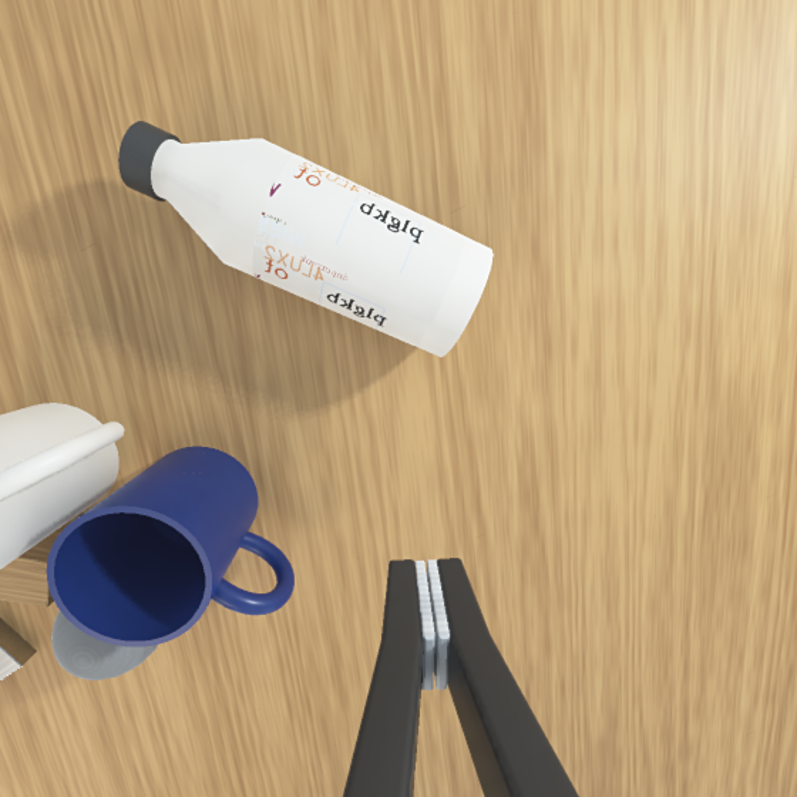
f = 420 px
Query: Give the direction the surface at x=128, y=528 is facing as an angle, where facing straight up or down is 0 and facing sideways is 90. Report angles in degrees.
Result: about 90 deg
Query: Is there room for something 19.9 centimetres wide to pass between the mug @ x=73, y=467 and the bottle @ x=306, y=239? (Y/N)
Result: N
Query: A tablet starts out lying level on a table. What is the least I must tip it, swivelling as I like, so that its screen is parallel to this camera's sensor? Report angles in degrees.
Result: about 13 deg
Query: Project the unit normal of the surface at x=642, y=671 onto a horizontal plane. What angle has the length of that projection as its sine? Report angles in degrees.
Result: about 0 deg
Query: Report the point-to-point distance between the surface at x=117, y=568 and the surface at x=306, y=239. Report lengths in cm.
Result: about 19.4 centimetres
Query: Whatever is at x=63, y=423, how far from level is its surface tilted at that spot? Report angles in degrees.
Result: about 90 deg
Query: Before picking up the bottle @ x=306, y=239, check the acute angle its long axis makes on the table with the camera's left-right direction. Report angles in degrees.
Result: about 23 deg
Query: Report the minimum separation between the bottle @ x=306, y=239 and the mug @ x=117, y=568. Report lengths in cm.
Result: about 10.6 centimetres
